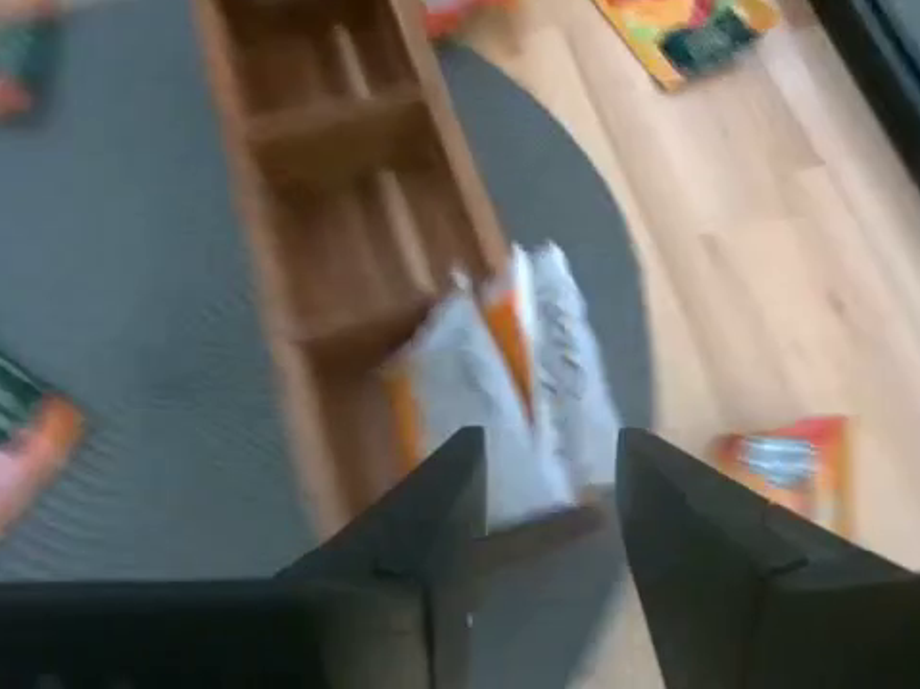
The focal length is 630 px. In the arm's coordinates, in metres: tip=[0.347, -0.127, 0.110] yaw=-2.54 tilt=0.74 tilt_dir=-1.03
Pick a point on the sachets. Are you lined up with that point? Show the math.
Sachets: pixel (544, 499)
Where the gripper would land if lowered vertically: (529, 494)
Gap right in the image ≈ 0.004 m
Gap up in the image ≈ -0.001 m
Image right, in the arm's axes = (cos(yaw), sin(yaw)) = (cos(-2.54), sin(-2.54)) = (-0.824, -0.566)
Image up, in the arm's axes = (-sin(yaw), cos(yaw)) = (0.566, -0.824)
Move = gap right · image right + gap up · image up = 0.004 · (-0.824, -0.566) + (-0.001) · (0.566, -0.824) = (-0.004, -0.001) m
Goal = tip + move = (0.347, -0.127) + (-0.004, -0.001) = (0.343, -0.128) m
Distance to move = √((-0.004)² + (-0.001)²) = 0.004 m
Lined up (within 0.02 m)? 0.004 < 0.02, so yes
